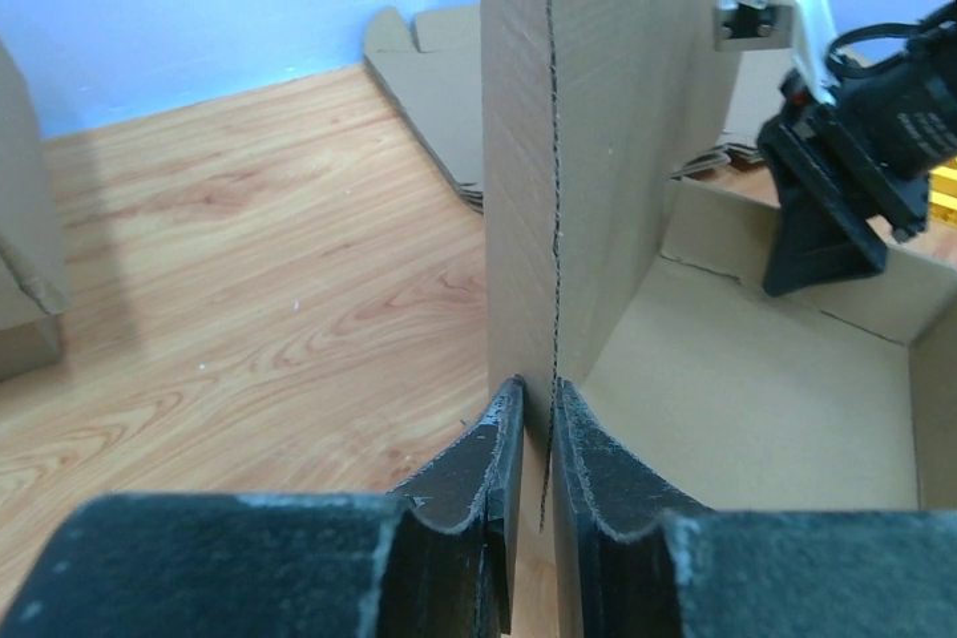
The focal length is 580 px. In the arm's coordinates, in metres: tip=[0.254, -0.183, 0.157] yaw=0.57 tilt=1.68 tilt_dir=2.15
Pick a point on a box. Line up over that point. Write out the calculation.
Box: pixel (19, 291)
Spot straight below the gripper: (539, 391)
Gap right in the image ≈ -0.222 m
Gap up in the image ≈ 0.089 m
Image right, in the arm's axes = (cos(yaw), sin(yaw)) = (cos(0.57), sin(0.57)) = (0.842, 0.540)
Image up, in the arm's axes = (-sin(yaw), cos(yaw)) = (-0.540, 0.842)
Move = gap right × image right + gap up × image up = -0.222 × (0.842, 0.540) + 0.089 × (-0.540, 0.842) = (-0.235, -0.045) m
Target = tip + move = (0.254, -0.183) + (-0.235, -0.045) = (0.019, -0.228) m
Length of the move = √((-0.235)² + (-0.045)²) = 0.239 m
Lined up already (within 0.02 m)? 0.239 ≥ 0.02, so no
